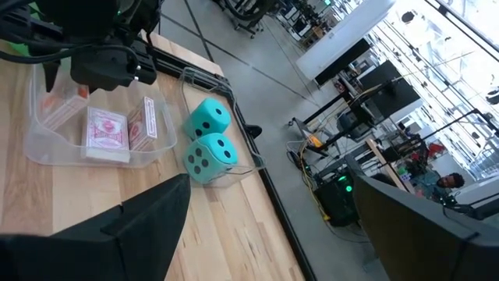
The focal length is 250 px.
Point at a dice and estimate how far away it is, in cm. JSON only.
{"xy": [210, 155], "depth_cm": 49.4}
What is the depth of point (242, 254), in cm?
51.0
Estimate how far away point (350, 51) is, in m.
4.85
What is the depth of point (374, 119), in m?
3.13
